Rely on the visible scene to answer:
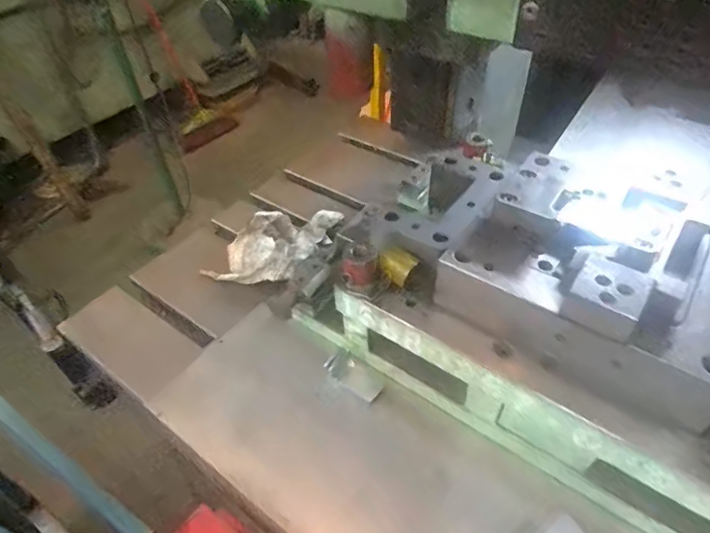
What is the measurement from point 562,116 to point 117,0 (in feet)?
6.348

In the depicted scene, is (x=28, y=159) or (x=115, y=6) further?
(x=28, y=159)

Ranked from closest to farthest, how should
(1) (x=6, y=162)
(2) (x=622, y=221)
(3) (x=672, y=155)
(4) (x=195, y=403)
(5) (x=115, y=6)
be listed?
(2) (x=622, y=221)
(4) (x=195, y=403)
(3) (x=672, y=155)
(5) (x=115, y=6)
(1) (x=6, y=162)

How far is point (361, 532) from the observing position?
0.525 meters

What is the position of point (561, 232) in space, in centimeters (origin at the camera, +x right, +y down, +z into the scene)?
(22.9, -3.8, 53.3)

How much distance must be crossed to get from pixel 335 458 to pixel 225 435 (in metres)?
0.141

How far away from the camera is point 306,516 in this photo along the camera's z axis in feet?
1.745

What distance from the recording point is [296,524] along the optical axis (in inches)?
20.77

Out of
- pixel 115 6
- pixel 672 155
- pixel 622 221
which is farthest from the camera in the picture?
pixel 115 6

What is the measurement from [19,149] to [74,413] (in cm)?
174.3

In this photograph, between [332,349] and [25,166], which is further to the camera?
[25,166]

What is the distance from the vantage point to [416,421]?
59.1cm

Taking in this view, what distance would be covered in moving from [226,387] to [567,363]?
41.6cm

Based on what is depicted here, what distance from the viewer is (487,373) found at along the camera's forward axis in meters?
0.515

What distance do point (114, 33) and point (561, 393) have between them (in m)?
2.349

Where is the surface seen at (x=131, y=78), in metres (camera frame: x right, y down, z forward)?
(-1.152, -0.968, 2.476)

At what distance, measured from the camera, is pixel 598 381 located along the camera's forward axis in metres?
0.465

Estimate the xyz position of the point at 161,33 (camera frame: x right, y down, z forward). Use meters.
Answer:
(-1.000, -1.200, 2.478)

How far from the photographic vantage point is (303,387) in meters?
0.628

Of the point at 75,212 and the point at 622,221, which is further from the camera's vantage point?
the point at 75,212

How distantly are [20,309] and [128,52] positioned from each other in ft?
6.617

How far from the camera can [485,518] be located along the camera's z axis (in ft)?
1.698

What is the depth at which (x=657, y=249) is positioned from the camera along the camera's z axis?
0.468 m
